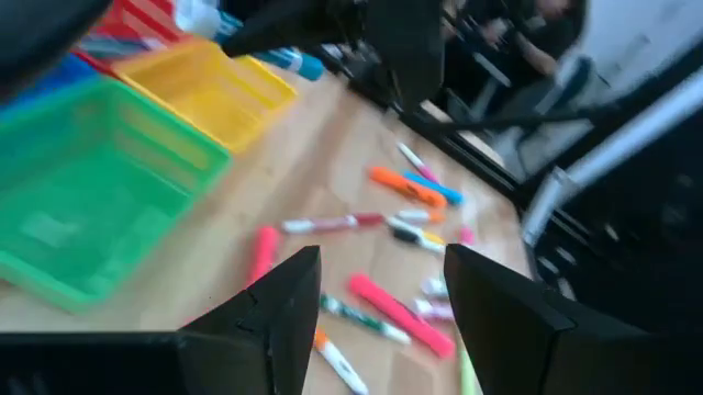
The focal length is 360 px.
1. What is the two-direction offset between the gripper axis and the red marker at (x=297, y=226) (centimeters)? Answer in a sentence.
Aligning the claw with the red marker at (x=297, y=226) in the gripper's frame takes 6.7 centimeters to the left and 8.8 centimeters down.
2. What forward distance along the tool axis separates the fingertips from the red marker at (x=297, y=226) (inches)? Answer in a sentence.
The approach depth from the fingertips to the red marker at (x=297, y=226) is about 8.8 inches.
